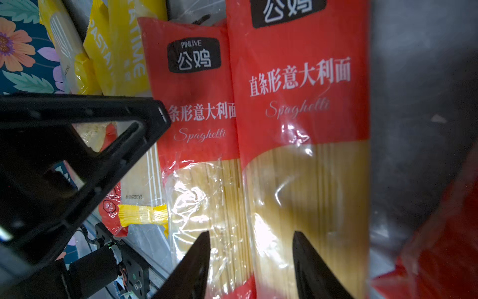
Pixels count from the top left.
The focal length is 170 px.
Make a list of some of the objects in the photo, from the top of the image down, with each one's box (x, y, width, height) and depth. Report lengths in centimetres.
1. red spaghetti package: [226, 0, 144, 299]; 9.2 cm
2. yellow pasta package: [38, 0, 64, 95]; 24.7 cm
3. yellow pasta package: [83, 0, 32, 95]; 23.4 cm
4. yellow pasta package: [108, 0, 59, 96]; 17.4 cm
5. red spaghetti package: [138, 18, 117, 281]; 12.3 cm

